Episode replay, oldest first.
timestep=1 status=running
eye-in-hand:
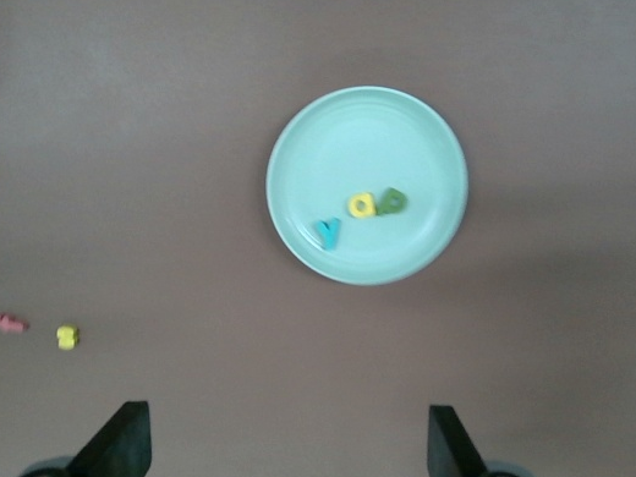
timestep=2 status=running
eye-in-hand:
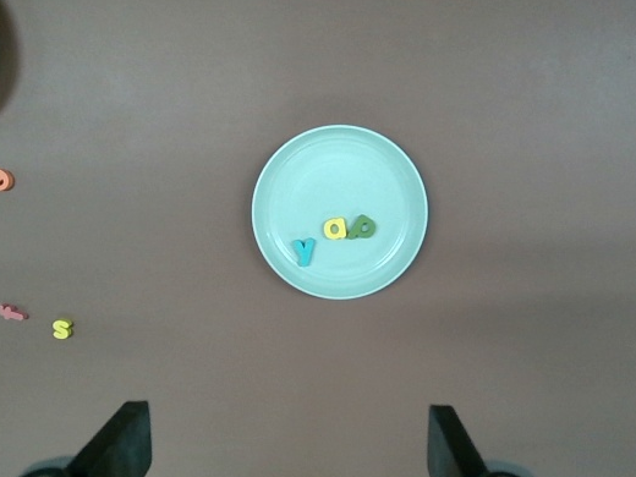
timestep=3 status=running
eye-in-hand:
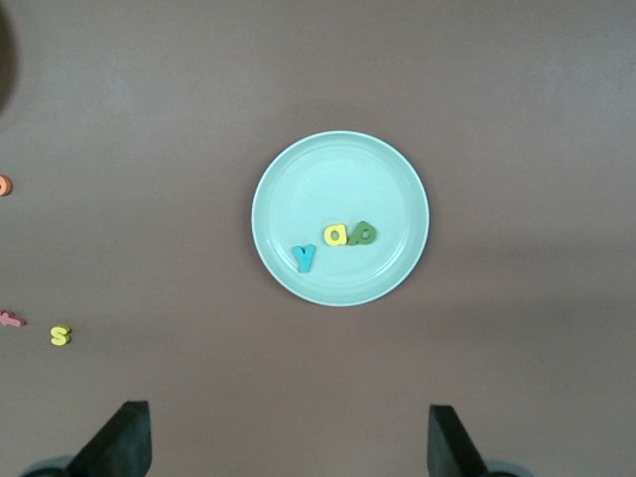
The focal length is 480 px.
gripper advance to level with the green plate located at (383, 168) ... 383 mm
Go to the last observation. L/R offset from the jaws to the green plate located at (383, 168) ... right: 80 mm
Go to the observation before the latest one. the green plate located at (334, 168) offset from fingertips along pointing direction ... 396 mm
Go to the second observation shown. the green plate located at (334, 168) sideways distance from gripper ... right: 26 mm
